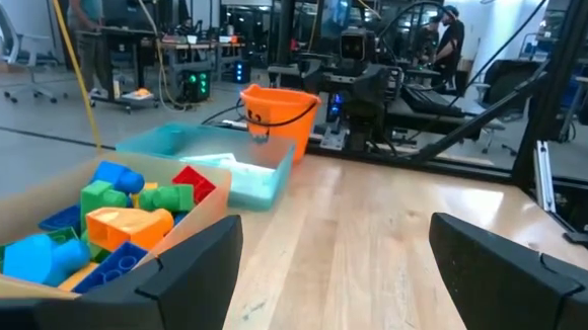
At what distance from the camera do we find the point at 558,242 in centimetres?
48.1

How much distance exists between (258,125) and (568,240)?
0.547 metres

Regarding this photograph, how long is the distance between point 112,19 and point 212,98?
60.99 inches

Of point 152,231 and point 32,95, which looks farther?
point 32,95

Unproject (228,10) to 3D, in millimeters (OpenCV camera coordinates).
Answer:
(-997, -2365, 5047)

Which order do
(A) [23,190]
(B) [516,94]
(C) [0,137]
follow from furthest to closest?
(C) [0,137] > (B) [516,94] > (A) [23,190]

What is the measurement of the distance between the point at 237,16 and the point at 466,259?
560.4 centimetres

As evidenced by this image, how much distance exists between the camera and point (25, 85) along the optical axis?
4.456 m

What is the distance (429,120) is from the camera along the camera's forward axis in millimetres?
1012

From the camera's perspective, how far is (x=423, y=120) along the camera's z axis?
101.9 centimetres

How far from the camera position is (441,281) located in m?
0.374

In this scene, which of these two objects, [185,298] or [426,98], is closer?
[185,298]

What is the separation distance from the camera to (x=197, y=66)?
4697 millimetres

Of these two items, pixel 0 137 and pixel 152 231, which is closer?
pixel 152 231

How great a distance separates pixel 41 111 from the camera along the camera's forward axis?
3.658m

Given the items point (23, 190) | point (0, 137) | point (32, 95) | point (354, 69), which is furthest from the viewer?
point (32, 95)

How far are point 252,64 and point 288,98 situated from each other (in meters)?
4.962

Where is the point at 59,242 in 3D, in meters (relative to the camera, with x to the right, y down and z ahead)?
(-0.239, 0.079, 0.337)

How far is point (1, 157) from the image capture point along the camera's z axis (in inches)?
99.67

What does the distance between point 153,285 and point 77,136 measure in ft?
11.952

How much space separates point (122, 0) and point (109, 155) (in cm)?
434.1

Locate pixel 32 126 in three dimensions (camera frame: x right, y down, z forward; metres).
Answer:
(-2.526, -0.378, 3.226)

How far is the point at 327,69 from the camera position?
22.90 inches
